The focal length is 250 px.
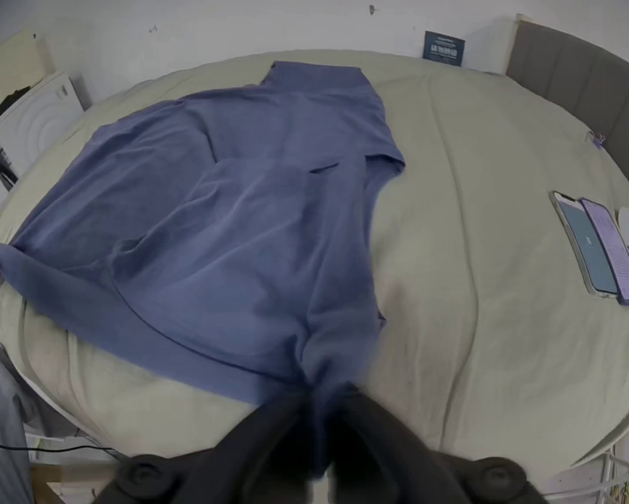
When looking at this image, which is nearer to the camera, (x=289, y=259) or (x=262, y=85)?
(x=289, y=259)

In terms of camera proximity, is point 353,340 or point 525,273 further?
point 525,273

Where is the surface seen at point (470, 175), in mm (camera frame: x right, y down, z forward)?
(168, -86, 227)

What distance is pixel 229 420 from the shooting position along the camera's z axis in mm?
114

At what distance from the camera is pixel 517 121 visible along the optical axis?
0.32 metres

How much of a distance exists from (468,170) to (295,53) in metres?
0.77

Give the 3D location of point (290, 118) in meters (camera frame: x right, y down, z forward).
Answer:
(-0.033, -0.177, 0.299)

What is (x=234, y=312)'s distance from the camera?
0.15 m

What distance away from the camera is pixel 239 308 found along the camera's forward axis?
0.15 meters

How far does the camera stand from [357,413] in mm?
70

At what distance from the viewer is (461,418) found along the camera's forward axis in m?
0.10

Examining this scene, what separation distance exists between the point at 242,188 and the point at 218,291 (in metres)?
0.09

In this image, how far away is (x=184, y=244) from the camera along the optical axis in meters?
0.18

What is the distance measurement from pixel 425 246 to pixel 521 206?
0.15m

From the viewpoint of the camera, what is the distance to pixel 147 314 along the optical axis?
151 millimetres

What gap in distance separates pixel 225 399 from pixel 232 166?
19.5cm

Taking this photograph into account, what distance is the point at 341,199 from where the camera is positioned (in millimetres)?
198

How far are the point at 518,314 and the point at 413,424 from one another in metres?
0.11

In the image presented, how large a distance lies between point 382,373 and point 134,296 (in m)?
0.19

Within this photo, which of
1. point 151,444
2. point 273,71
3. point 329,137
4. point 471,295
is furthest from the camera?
point 273,71

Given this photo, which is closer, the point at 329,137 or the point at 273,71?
the point at 329,137

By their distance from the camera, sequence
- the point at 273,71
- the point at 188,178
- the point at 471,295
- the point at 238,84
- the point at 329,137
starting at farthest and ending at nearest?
1. the point at 238,84
2. the point at 273,71
3. the point at 329,137
4. the point at 188,178
5. the point at 471,295

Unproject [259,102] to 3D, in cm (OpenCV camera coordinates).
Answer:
(-8.5, -22.8, 33.2)
